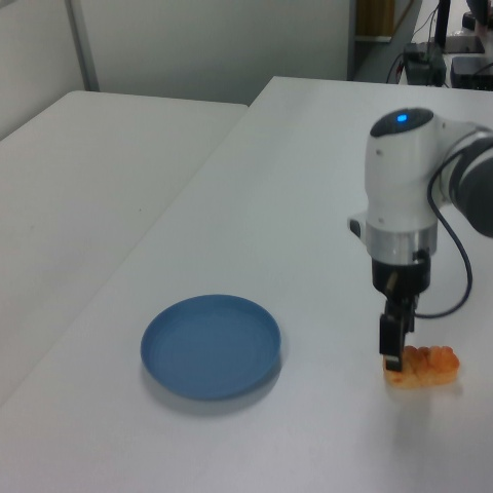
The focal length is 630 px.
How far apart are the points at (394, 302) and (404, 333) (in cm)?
4.8
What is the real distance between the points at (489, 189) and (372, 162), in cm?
13.6
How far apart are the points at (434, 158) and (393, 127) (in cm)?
6.0
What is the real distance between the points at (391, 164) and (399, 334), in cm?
22.2
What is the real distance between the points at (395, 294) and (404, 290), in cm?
1.2
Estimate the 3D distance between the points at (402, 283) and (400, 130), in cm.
20.2
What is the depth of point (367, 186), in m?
0.758
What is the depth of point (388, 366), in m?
0.843
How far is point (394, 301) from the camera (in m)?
0.810
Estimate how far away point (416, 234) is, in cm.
75.0
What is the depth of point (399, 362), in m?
0.842
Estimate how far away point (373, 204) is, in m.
0.762
